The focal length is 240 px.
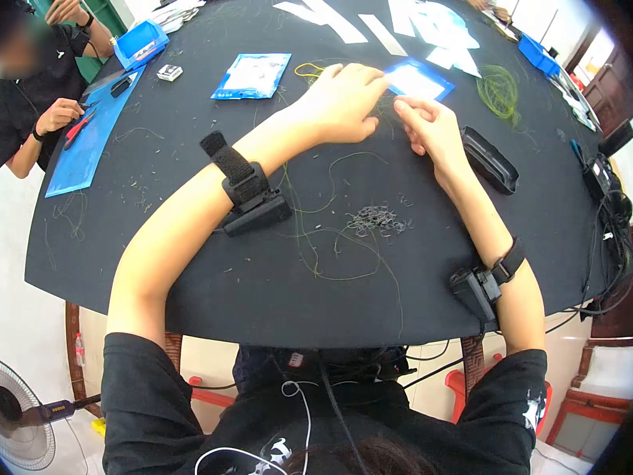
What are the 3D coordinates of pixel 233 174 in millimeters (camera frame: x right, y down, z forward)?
(-66, -50, 181)

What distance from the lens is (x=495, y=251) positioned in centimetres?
20.4

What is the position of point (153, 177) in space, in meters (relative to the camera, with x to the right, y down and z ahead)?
(-0.228, -0.087, 0.279)

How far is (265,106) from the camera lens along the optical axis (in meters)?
0.299

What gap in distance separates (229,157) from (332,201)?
12.5 cm

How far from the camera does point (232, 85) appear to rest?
315 millimetres

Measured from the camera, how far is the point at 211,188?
6.98 inches

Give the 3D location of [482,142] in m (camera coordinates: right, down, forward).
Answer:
(0.251, -0.140, 0.278)

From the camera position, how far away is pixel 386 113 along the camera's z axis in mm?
298

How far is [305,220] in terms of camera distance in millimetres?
259

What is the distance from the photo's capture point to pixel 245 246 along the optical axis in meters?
0.254

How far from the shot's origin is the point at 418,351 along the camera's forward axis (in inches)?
36.15

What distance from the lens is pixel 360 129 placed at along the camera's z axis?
0.749 feet
